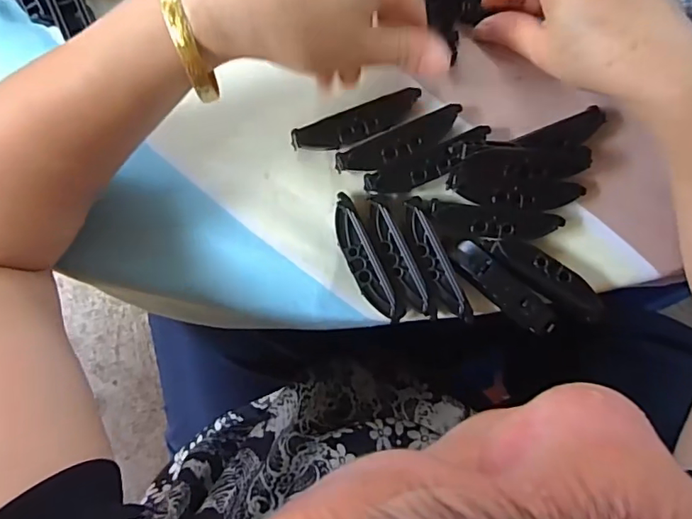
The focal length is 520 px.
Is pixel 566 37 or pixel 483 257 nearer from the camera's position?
pixel 566 37

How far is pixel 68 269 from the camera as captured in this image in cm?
32.1

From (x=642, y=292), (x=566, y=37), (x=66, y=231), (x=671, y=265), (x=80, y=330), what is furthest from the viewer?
(x=80, y=330)

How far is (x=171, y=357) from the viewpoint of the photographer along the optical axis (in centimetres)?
44.0

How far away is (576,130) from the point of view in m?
0.303

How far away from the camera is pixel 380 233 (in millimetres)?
302

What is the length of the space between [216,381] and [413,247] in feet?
0.712

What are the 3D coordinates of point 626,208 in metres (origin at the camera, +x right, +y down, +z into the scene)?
(0.175, -0.032, 0.316)

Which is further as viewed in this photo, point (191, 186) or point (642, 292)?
point (642, 292)

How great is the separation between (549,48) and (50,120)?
0.801 feet

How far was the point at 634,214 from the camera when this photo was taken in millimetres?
315

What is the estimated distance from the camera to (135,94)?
230mm

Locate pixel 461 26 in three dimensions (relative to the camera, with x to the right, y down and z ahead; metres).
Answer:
(0.072, -0.144, 0.317)

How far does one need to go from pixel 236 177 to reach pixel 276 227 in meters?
0.039

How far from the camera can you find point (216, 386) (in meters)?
0.425

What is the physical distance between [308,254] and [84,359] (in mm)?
1016

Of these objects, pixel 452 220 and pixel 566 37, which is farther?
pixel 452 220

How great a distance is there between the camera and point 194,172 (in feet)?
1.033

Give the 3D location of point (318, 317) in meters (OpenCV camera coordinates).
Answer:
(-0.017, 0.035, 0.316)

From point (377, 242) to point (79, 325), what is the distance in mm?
1031

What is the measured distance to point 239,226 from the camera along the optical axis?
0.316m

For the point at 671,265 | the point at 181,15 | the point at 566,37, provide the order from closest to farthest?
1. the point at 181,15
2. the point at 566,37
3. the point at 671,265

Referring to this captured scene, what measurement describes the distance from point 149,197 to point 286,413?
15.2cm
